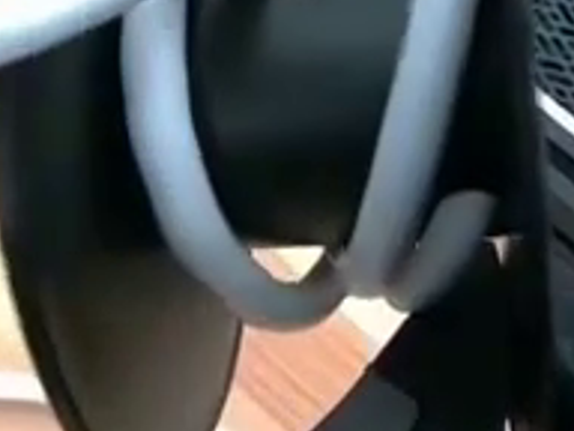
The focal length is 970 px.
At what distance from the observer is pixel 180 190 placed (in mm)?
83

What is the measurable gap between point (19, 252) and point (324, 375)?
152 millimetres

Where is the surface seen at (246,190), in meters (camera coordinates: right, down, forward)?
(-0.003, -0.002, 0.086)

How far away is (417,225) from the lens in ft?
0.272

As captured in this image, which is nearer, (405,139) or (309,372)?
(405,139)

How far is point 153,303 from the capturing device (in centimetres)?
9.0

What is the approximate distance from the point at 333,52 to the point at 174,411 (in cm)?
3.6

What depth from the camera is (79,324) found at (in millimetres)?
78

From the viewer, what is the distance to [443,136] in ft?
0.259

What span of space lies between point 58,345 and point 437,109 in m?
0.034

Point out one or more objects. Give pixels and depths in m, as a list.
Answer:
- small black spool (327, 94): 0.083 m

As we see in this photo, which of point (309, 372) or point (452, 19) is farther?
point (309, 372)

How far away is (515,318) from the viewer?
84 millimetres

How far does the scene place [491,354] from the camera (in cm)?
7.9

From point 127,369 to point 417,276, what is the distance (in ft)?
0.085

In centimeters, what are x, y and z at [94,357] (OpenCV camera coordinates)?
(-1.5, 1.1, 8.0)

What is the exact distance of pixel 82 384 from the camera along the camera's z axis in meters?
0.078

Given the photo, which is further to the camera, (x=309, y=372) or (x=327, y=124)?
(x=309, y=372)
